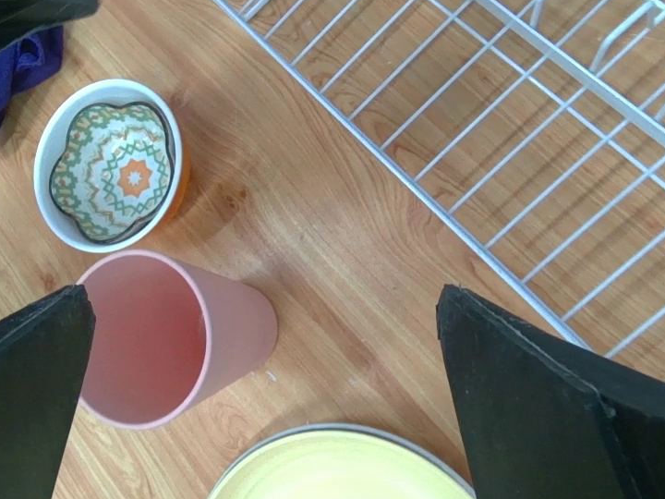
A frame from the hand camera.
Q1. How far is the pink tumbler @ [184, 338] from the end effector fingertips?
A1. 25.5 centimeters

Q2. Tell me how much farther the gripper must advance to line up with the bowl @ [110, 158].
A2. 24.1 centimeters

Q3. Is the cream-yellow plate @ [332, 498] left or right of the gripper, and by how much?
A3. 4.1 centimeters to the right

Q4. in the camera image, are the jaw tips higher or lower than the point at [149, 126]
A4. lower

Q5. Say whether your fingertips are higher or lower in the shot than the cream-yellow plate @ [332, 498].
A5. higher

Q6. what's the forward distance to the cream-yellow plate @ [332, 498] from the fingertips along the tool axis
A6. 2.2 centimeters

